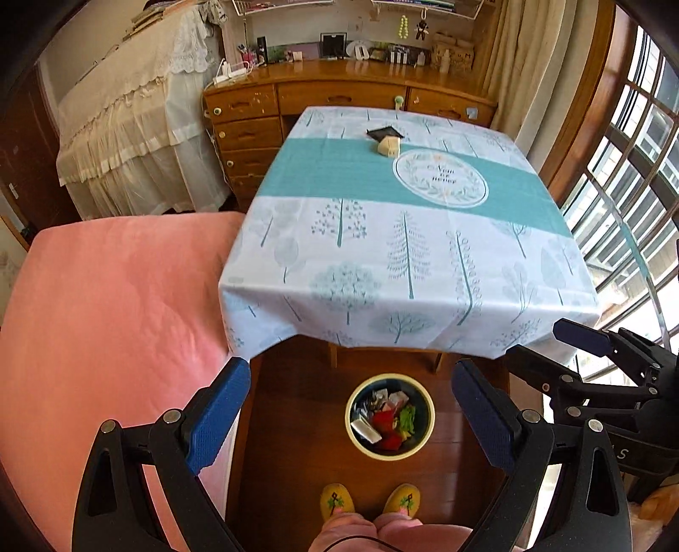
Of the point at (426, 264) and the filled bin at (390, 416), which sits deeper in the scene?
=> the filled bin at (390, 416)
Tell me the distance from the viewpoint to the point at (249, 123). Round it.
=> 36 in
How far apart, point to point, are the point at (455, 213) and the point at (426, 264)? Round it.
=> 6 in
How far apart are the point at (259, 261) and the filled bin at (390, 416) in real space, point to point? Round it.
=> 24 in
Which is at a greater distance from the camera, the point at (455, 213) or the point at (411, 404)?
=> the point at (411, 404)
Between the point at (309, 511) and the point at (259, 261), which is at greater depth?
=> the point at (309, 511)
